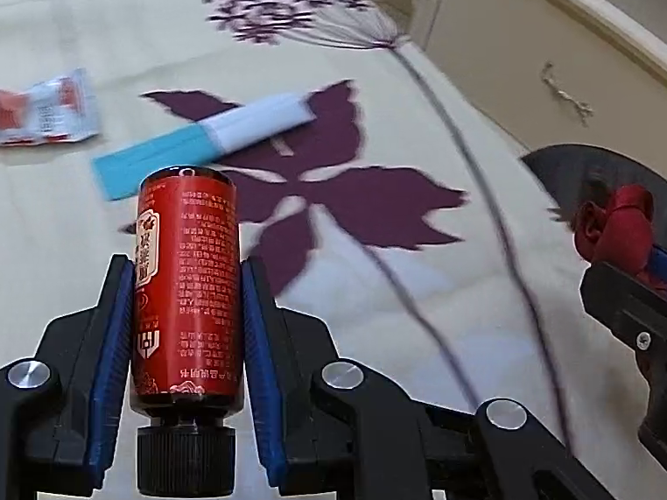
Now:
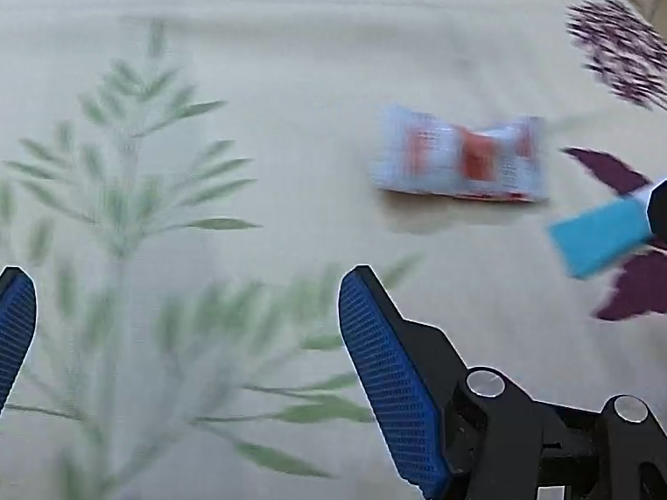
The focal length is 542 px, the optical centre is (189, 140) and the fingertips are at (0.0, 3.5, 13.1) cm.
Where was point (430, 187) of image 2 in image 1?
out of view
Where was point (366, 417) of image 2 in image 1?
out of view
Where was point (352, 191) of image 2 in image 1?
out of view
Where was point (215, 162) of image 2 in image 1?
out of view
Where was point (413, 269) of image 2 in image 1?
out of view
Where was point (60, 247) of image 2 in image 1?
out of view
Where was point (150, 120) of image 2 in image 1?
out of view
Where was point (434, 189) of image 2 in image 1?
out of view
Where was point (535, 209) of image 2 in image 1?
[85, 146]
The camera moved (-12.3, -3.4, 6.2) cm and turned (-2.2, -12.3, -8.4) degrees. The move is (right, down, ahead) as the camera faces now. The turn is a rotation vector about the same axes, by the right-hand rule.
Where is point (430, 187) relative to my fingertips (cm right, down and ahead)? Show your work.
Same point in image 1: out of view, so can't triangulate
Depth by eye ≈ 17.0 cm
Right of the camera ≈ 8.1 cm
Down from the camera ≈ 1.6 cm
From the fingertips = (right, down, depth) - fingertips = (8.1, 1.6, 17.0) - (0.0, 3.5, 13.1) = (8.1, -1.9, 3.9) cm
Between the fingers? no
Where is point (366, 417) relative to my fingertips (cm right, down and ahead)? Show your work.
Same point in image 1: out of view, so can't triangulate
Depth by eye ≈ 12.7 cm
Right of the camera ≈ 4.8 cm
Down from the camera ≈ 7.5 cm
From the fingertips = (right, down, depth) - fingertips = (4.8, 7.5, 12.7) - (0.0, 3.5, 13.1) = (4.8, 4.0, -0.4) cm
Between the fingers? no
